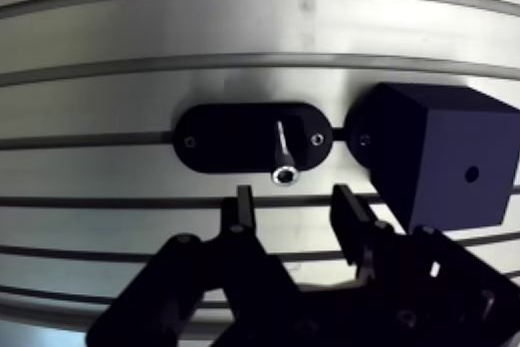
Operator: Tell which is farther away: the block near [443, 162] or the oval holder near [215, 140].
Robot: the oval holder
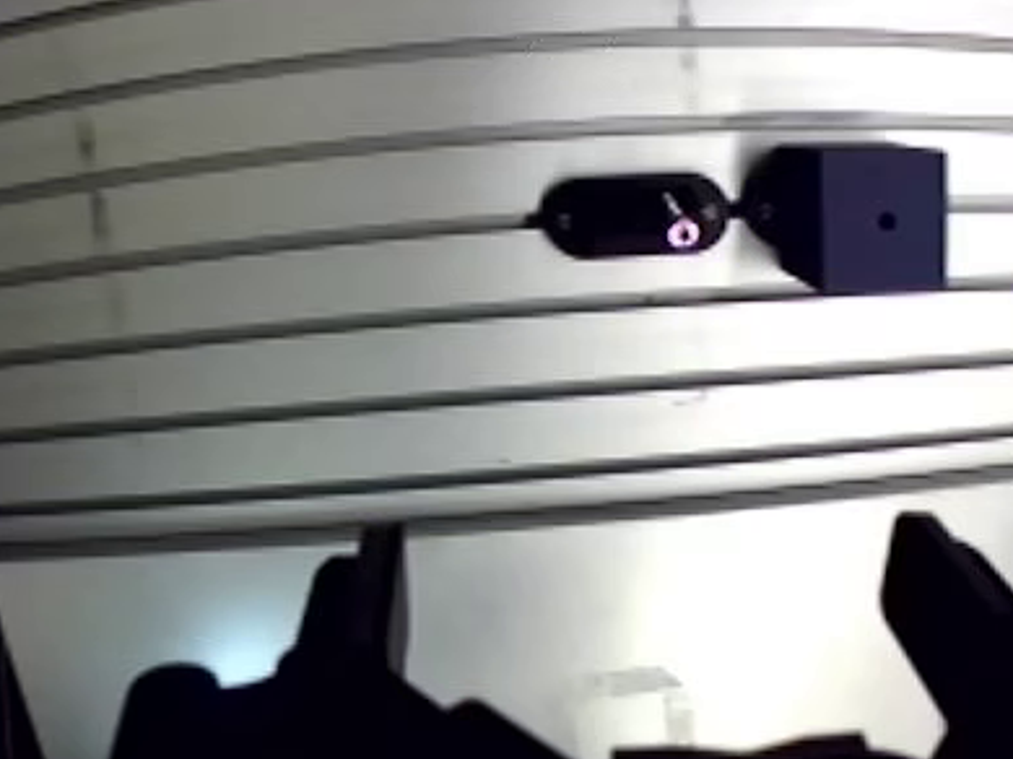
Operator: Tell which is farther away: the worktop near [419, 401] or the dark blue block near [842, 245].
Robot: the worktop
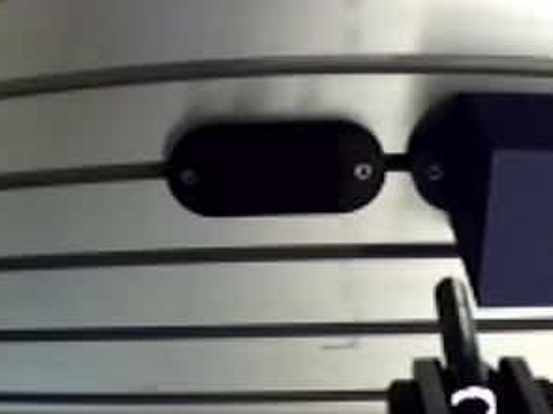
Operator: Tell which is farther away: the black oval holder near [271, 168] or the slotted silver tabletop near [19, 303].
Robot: the slotted silver tabletop
